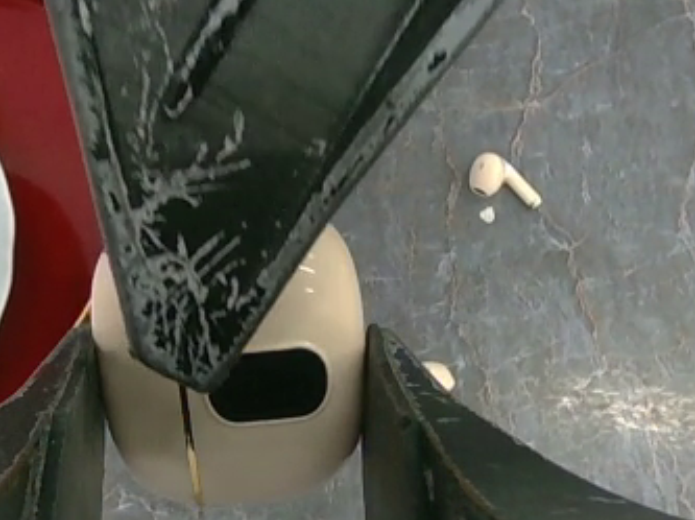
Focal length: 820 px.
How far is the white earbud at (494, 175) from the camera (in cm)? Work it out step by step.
Physical size ≈ 2.6 cm
Edge pixels: (470, 170), (531, 184)
Apparent size = sqrt((531 - 470)^2 + (184 - 170)^2) = 63 px
Depth = focal length * physical size / apparent size = 820 * 2.6 / 63 = 33.8 cm
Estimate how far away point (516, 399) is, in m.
0.318
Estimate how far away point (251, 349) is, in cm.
12.6
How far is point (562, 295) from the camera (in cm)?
32.9
